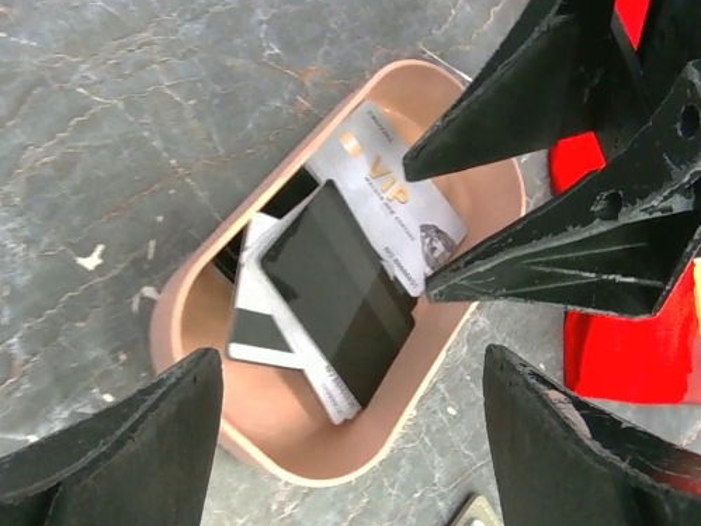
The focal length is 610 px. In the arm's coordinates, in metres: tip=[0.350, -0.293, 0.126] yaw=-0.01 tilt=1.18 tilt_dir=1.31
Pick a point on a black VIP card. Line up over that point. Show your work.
Black VIP card: at (350, 304)
Where the gripper would land: (206, 387)
Error right in the image ~ 0.052 m
Error up in the image ~ 0.035 m
Image right, in the arm's axes = (cos(yaw), sin(yaw)) = (cos(-0.01), sin(-0.01)) = (1.000, -0.010)
Image up, in the arm's axes = (-sin(yaw), cos(yaw)) = (0.010, 1.000)
Move = error right * image right + error up * image up = 0.052 * (1.000, -0.010) + 0.035 * (0.010, 1.000) = (0.052, 0.034) m
New position = tip + move = (0.350, -0.293) + (0.052, 0.034) = (0.402, -0.259) m
Distance to move = sqrt(0.052**2 + 0.034**2) = 0.062 m
Lined up already (within 0.02 m)? 0.062 >= 0.02, so no
